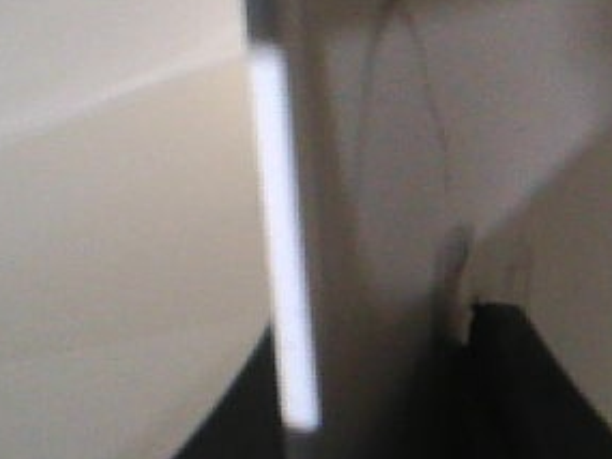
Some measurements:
how about pixel column 546, row 294, is it farther than 0.08 m from the camera
Write 1 for yes and 0 for no.
1

Tell me how far into the scene pixel column 316, row 419 sits, measured from the camera.
about 0.093 m

Does the gap between the lens and pixel column 488, row 286 exceed 0.23 m? Write 1 for yes and 0 for no.
0

Range to pixel column 542, row 174?
about 0.137 m

